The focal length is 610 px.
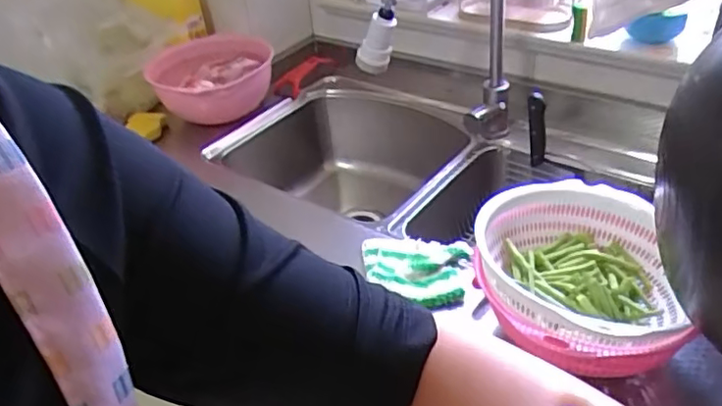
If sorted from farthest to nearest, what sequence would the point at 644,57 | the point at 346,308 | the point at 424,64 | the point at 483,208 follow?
the point at 424,64 → the point at 644,57 → the point at 483,208 → the point at 346,308

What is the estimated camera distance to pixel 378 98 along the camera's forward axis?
4.303 feet

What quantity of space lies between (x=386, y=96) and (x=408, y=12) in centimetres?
17.7

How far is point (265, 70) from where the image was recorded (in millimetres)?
1181

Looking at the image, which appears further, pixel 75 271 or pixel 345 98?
pixel 345 98

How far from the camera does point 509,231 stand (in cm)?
74.9

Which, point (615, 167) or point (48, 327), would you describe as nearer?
point (48, 327)

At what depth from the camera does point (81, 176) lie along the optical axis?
0.210m

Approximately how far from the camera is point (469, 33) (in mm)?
1184

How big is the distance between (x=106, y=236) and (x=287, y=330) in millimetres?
95

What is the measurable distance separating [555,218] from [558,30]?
18.12 inches

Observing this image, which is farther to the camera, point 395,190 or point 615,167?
point 395,190

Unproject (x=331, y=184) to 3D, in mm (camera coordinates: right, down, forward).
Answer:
(-71, -43, 1457)

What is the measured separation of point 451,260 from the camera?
83.7 cm

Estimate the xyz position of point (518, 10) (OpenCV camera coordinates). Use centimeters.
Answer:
(30.7, -37.6, 119.7)

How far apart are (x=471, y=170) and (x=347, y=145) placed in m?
0.349

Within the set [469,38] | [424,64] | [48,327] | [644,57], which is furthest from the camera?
[424,64]

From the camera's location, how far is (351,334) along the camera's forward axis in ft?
0.897

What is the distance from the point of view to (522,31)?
1.103 metres

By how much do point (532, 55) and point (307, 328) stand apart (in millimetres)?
994

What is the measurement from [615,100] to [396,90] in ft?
1.387

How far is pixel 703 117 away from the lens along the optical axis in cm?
45.9

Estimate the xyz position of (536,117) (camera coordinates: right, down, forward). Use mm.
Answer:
(290, -142, 1018)
